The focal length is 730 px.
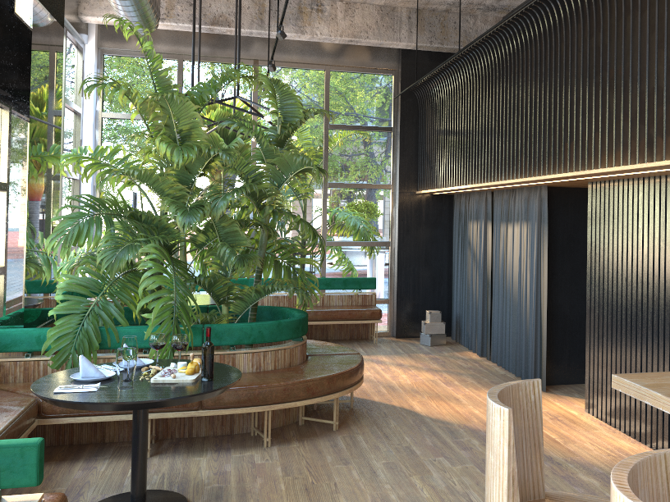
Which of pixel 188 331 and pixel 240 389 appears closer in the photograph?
pixel 240 389

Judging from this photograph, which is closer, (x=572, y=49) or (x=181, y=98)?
(x=572, y=49)

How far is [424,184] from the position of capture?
9.85 m

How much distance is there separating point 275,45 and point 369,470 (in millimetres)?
3997

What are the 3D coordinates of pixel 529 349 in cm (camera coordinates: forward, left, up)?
(732, -197, -101)

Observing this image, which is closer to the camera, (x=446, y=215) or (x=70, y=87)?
(x=70, y=87)

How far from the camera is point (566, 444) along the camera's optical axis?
17.7 ft

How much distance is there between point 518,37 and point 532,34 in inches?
11.9

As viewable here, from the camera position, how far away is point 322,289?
10110 millimetres

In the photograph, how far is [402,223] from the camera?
10160 mm

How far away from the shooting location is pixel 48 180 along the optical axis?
628cm

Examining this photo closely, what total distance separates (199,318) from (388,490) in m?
2.13

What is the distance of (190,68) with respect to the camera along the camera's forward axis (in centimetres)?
989

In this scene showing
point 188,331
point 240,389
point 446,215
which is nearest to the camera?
point 240,389

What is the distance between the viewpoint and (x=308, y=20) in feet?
30.2

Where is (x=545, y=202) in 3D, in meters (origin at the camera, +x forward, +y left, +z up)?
(6.97, -2.06, 0.48)

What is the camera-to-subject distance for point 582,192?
23.8 ft

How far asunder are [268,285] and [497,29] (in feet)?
10.4

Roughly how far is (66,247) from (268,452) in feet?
6.93

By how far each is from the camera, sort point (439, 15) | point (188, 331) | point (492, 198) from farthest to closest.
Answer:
point (439, 15) → point (492, 198) → point (188, 331)

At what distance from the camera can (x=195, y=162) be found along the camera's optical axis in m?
6.17

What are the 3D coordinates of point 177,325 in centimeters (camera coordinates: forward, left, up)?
(551, 112, -53)

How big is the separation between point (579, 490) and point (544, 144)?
2.82m
